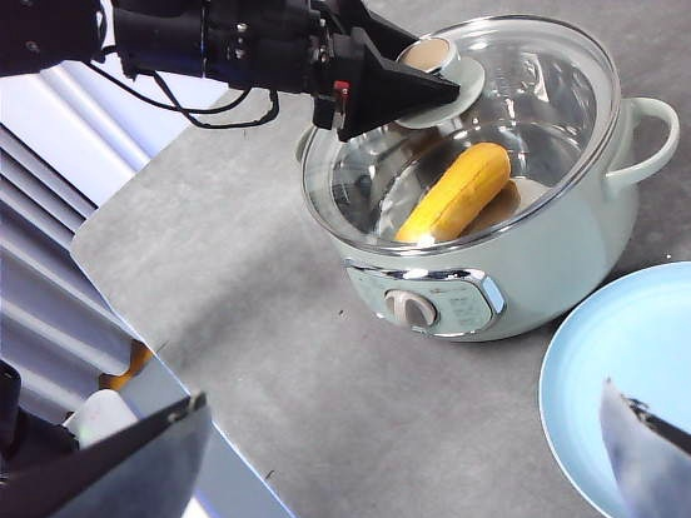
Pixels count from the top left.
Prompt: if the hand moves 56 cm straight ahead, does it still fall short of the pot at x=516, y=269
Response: No.

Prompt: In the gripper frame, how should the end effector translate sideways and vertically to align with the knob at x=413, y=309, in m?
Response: The alignment correction needed for the knob at x=413, y=309 in the gripper frame is 0.003 m right and 0.080 m down.

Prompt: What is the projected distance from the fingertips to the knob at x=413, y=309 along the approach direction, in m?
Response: Measured along the approach axis, the fingertips are short of the knob at x=413, y=309 by 0.254 m.

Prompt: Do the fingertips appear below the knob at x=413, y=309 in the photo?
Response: Yes.

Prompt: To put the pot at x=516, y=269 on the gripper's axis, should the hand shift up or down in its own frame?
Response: In the tool frame, the vertical direction toward the pot at x=516, y=269 is down.

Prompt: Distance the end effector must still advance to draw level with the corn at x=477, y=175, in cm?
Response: Measured along the approach axis, the fingertips are short of the corn at x=477, y=175 by 34.3 cm.

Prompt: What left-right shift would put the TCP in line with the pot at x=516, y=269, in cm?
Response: Taken left-right from the claw, the pot at x=516, y=269 is located 7.1 cm right.

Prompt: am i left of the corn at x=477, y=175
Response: Yes.

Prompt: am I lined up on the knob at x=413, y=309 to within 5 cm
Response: No.

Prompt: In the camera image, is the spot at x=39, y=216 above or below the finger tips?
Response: In the camera image, the spot at x=39, y=216 is above the finger tips.

